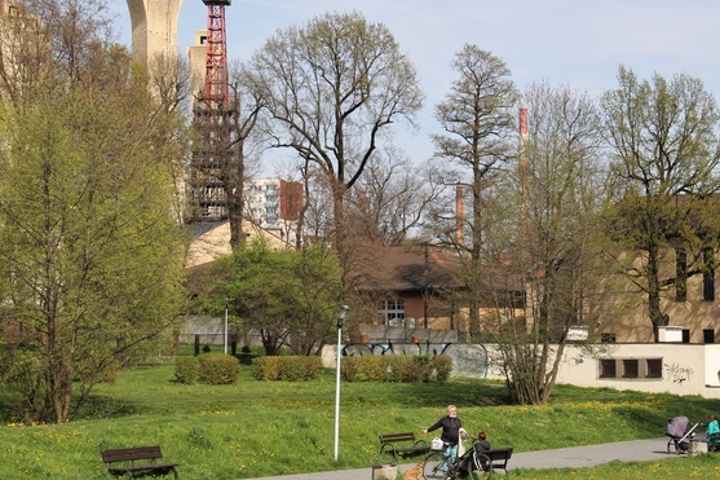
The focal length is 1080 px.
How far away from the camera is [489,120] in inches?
2336

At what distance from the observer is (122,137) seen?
3305 centimetres

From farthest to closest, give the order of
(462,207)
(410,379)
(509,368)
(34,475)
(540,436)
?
(462,207) → (410,379) → (509,368) → (540,436) → (34,475)

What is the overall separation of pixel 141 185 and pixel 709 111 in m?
37.0

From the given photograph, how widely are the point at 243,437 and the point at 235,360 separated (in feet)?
82.0

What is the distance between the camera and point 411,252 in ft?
238

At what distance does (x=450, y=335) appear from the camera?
62666 millimetres

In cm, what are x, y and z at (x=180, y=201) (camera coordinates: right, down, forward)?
(-673, -145, 4082)

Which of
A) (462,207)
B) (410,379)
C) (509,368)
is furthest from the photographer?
(462,207)

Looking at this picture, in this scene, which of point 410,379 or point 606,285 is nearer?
point 606,285

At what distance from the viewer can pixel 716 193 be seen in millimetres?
57830

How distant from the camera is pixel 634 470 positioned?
22701 millimetres

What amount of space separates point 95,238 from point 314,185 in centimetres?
3176

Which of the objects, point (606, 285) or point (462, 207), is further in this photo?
point (462, 207)

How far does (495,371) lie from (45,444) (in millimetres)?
34315

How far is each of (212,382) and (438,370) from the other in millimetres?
10824

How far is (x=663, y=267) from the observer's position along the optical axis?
199ft

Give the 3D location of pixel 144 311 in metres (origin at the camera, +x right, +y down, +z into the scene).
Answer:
(-6.12, 2.02, 30.85)

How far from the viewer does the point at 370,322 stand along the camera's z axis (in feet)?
218

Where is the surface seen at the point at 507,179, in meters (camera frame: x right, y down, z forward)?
(5.71, -2.35, 41.86)

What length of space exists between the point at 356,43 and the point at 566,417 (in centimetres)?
3430

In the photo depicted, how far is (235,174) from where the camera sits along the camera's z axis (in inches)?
2459

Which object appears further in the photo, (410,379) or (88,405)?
(410,379)
